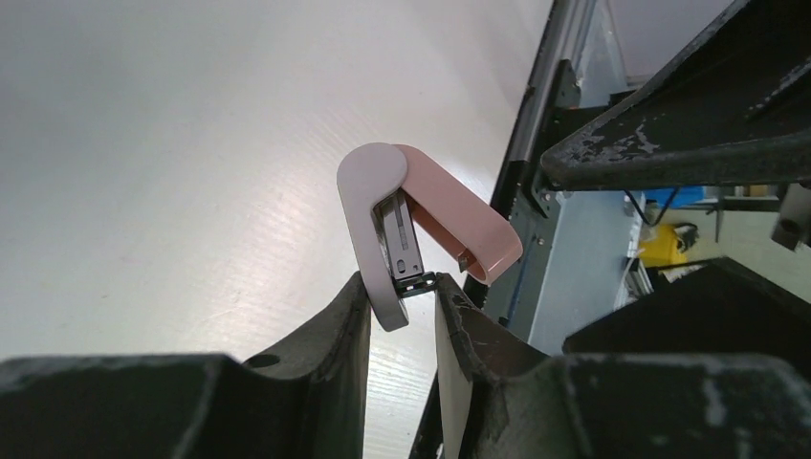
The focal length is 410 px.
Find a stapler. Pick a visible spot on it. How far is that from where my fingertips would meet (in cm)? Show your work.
Where the fingertips would meet: at (403, 281), depth ~ 14.9 cm
Stapler: at (398, 190), depth ~ 14.7 cm
Forward = object depth - fingertip depth = 14.7 - 14.9 = -0.2 cm
Right of the fingertips ~ -0.2 cm
Down from the fingertips ~ -3.2 cm
Straight-line distance = sqrt(forward**2 + right**2 + down**2) = sqrt((-0.2)**2 + (-0.2)**2 + (-3.2)**2) = 3.2 cm
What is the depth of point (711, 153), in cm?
7.9
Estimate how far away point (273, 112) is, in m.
0.225
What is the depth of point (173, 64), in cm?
18.5
